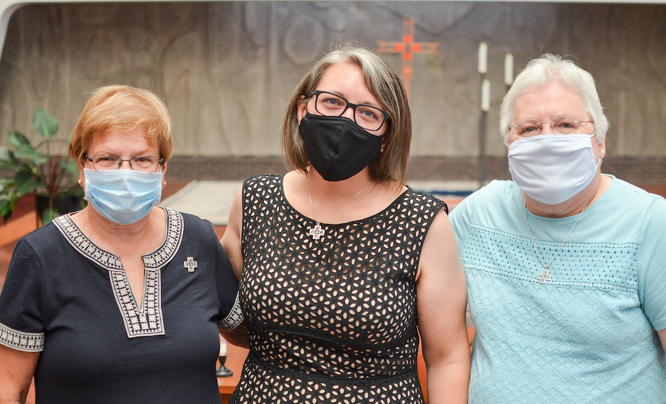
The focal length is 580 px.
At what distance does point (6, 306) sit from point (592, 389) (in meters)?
1.38

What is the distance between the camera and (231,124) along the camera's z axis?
32.5 feet

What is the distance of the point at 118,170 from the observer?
1.40m

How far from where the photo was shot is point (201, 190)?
8938 mm

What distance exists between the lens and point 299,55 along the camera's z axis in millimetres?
9672

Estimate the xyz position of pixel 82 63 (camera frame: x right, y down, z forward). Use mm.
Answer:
(-4260, -2359, 9938)

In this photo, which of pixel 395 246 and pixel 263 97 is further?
pixel 263 97

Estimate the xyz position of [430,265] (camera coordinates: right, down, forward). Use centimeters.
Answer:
(25, 16, 152)

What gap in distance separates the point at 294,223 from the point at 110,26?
31.1 feet

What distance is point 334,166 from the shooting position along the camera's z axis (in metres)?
1.50

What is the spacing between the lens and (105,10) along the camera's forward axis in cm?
984

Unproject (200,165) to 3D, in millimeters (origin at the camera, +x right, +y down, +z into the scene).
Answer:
(-2265, -630, 9969)

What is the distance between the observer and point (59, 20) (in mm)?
9898

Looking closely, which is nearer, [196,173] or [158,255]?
[158,255]

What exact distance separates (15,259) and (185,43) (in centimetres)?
905

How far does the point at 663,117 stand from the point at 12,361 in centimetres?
1046

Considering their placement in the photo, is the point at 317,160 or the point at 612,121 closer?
the point at 317,160

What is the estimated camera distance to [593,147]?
1.47 m

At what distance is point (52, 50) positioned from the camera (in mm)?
10000

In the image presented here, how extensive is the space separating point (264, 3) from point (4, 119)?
16.1 ft

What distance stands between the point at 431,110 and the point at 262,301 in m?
8.51
